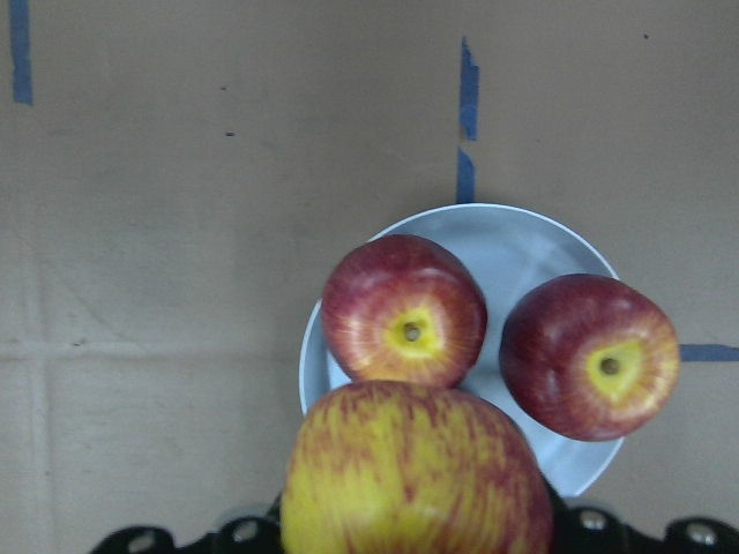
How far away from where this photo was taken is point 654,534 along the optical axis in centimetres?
32.2

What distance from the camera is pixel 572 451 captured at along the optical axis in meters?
0.298

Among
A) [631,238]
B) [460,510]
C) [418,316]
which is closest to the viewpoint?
[460,510]

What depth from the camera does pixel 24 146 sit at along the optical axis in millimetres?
282

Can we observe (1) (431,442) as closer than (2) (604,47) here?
Yes

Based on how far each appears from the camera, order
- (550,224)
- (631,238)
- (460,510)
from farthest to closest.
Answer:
(631,238) → (550,224) → (460,510)

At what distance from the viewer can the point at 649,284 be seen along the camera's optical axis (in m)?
0.302

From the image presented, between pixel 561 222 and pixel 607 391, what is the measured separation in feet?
0.334

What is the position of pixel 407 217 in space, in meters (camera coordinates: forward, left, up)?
(0.293, -0.020, 0.034)

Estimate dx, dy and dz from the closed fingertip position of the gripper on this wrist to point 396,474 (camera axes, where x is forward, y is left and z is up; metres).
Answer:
(-0.050, 0.007, 0.017)

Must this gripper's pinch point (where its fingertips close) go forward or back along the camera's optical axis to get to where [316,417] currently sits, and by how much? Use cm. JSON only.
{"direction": "back", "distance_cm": 3.2}

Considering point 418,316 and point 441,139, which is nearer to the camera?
point 418,316

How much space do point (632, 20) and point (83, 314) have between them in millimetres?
336

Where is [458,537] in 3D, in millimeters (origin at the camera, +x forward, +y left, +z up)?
(106, -17, -51)

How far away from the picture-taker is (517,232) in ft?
0.929

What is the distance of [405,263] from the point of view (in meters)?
0.232

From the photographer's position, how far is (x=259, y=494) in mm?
312

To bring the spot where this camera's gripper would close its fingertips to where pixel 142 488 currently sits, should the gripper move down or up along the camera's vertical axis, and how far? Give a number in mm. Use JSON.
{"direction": "down", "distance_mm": 64}

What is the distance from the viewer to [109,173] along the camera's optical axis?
0.285 m

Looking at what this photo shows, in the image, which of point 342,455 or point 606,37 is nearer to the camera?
point 342,455

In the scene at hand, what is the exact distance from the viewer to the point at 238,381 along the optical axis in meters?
0.303

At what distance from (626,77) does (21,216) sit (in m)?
0.334

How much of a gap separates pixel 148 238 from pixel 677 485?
0.338 metres

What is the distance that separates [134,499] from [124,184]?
0.180 metres

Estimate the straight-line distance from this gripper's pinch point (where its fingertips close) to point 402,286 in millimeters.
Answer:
87

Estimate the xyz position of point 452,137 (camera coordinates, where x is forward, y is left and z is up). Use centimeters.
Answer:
(28.8, -4.4, 7.6)

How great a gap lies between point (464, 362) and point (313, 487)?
0.135 m
